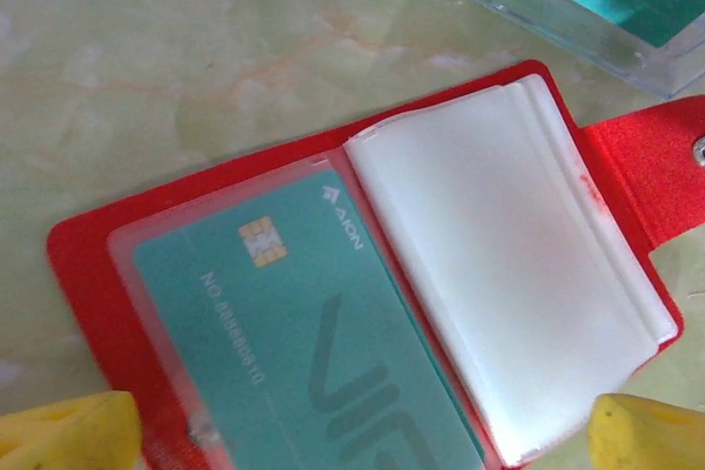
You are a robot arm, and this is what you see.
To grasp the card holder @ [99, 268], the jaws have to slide left.
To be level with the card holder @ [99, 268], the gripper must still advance 17 millimetres.
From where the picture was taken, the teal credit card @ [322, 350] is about 111 millimetres away.
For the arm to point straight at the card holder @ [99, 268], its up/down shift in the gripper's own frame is 18 millimetres up.
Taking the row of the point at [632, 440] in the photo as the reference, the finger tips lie above it.
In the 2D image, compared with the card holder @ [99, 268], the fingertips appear lower.
